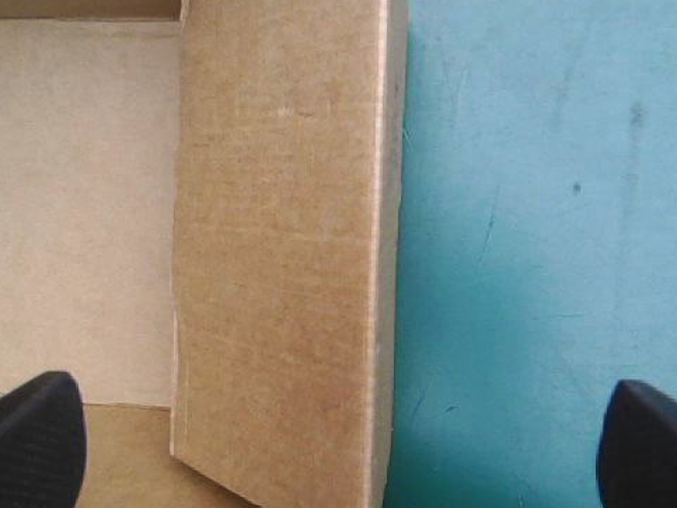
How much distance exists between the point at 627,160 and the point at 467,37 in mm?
84

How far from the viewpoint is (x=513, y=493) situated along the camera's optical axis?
11.66 inches

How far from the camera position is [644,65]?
28.6cm

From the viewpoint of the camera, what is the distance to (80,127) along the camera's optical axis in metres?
0.318

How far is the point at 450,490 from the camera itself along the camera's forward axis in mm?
300

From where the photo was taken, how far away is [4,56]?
32.3 centimetres

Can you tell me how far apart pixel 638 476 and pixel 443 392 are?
0.629 ft

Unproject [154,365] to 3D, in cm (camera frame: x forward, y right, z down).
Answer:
(31.5, -8.3, 5.1)

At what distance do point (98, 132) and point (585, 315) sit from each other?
0.751 feet

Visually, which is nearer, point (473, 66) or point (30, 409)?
point (30, 409)

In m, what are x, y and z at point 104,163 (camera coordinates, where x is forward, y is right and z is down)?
(0.317, -0.107, -0.041)

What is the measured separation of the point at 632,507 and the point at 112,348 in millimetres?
255

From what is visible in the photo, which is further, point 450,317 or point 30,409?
point 450,317

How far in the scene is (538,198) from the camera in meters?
0.292

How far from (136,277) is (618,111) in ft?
0.724

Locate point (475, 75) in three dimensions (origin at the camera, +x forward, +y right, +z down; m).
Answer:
(0.295, 0.059, -0.076)

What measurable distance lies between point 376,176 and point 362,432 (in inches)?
2.61

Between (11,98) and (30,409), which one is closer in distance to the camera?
(30,409)

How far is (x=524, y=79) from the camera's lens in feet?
0.960

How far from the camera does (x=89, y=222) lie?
319 millimetres

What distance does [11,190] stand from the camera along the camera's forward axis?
1.060ft
